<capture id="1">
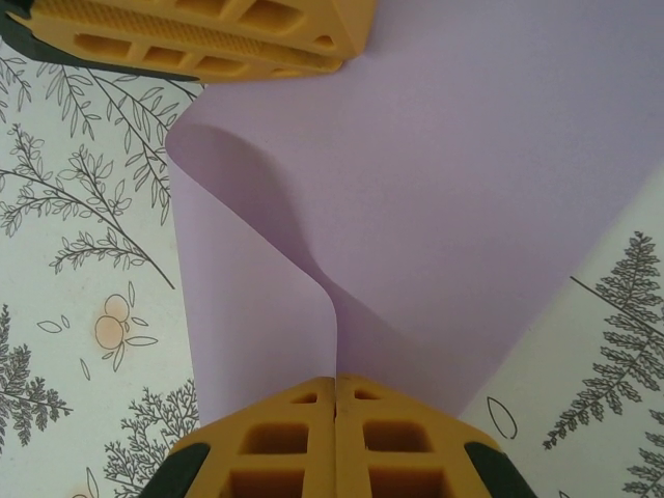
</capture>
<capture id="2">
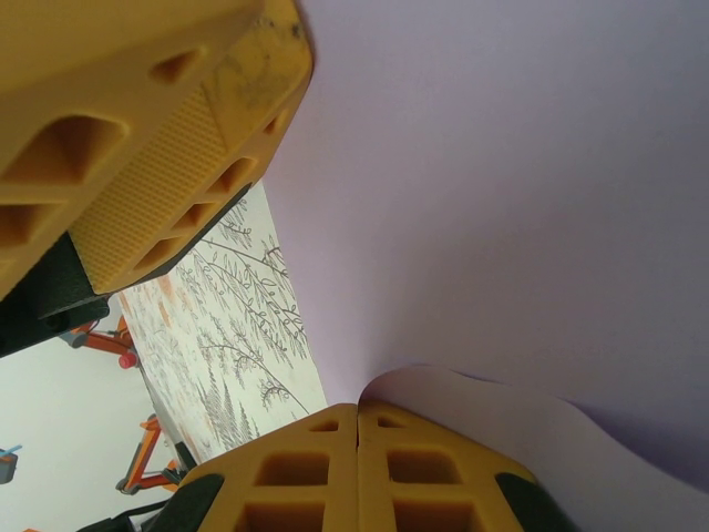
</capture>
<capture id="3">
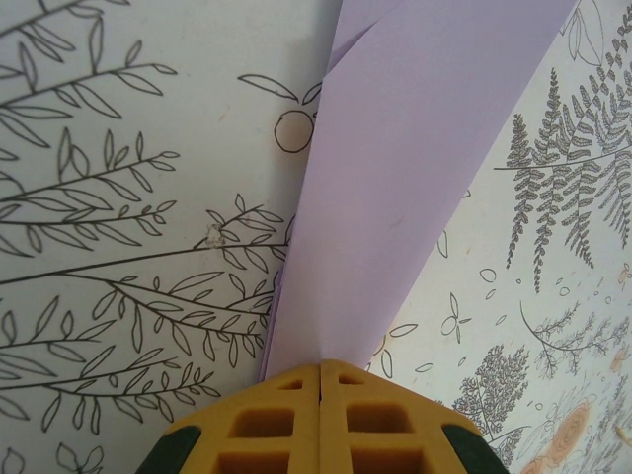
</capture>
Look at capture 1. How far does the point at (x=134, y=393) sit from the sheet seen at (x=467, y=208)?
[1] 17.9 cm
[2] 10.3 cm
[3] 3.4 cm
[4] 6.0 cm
2
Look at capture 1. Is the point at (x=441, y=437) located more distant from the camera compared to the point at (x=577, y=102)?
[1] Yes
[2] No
2
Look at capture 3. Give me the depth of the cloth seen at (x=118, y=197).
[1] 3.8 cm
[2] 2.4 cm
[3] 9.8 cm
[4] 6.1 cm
4
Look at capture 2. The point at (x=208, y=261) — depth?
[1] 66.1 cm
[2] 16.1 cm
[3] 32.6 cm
2
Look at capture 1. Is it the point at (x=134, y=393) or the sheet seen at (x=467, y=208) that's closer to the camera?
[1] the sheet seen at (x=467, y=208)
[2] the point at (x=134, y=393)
1
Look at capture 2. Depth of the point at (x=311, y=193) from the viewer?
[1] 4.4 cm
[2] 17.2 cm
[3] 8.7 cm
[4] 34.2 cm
3
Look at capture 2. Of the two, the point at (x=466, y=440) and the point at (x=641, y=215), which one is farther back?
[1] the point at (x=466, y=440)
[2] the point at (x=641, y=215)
1
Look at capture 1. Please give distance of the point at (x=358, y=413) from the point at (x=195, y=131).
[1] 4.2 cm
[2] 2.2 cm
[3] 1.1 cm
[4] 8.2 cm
4
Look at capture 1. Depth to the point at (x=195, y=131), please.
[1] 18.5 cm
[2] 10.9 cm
2
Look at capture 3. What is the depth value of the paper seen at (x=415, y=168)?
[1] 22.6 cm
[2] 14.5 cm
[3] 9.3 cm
3
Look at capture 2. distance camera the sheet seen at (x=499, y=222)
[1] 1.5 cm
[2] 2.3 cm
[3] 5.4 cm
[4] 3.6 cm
3
